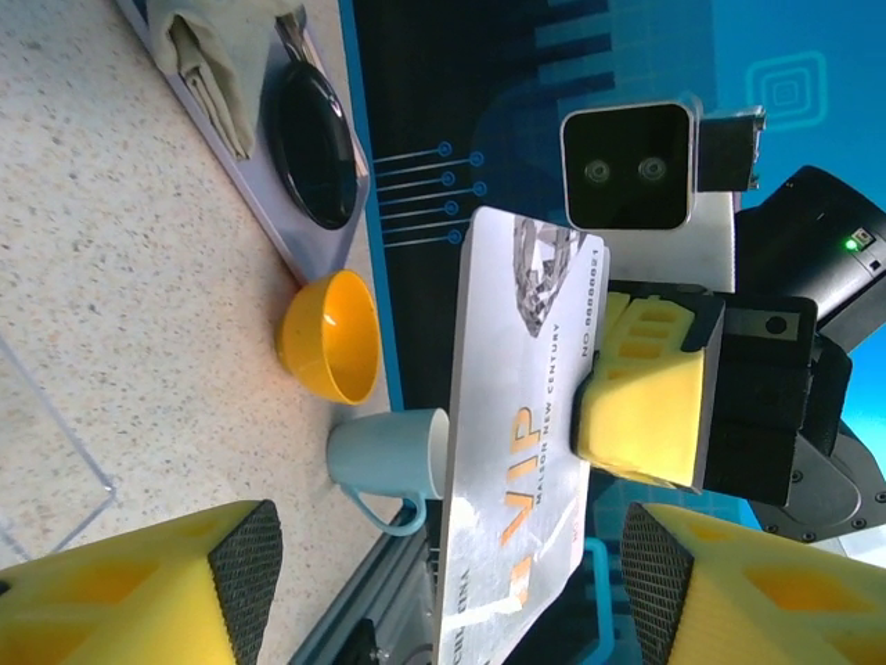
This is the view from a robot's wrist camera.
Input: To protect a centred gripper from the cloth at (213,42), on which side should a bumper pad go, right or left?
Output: left
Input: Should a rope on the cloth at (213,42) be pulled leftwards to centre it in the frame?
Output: no
